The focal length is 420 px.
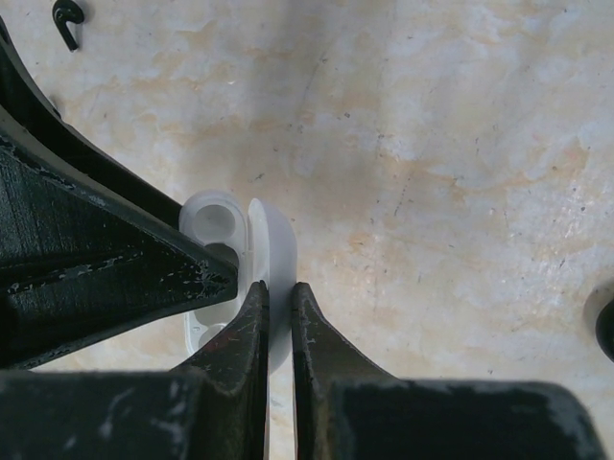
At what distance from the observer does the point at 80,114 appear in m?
0.29

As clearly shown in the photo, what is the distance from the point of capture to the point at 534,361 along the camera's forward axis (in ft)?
0.75

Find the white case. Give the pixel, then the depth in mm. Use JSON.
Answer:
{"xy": [216, 218], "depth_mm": 145}

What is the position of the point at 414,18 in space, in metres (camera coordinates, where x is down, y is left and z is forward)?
(-0.106, -0.054, 0.210)

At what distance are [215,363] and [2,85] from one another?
4.79 inches

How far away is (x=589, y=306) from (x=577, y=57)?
122 millimetres

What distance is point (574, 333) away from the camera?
8.62 inches

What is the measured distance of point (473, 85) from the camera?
0.684 feet

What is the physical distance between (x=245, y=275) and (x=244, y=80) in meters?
0.14

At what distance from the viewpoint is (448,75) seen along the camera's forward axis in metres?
0.21

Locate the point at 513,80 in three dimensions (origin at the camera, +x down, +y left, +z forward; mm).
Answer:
(-73, -100, 202)

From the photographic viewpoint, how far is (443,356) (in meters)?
0.24

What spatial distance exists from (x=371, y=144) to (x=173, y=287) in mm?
141

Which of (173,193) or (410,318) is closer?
(410,318)

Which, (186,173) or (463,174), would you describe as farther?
(186,173)

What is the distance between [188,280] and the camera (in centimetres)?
13.7

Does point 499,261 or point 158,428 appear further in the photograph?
point 499,261

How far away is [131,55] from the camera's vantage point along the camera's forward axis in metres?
0.27
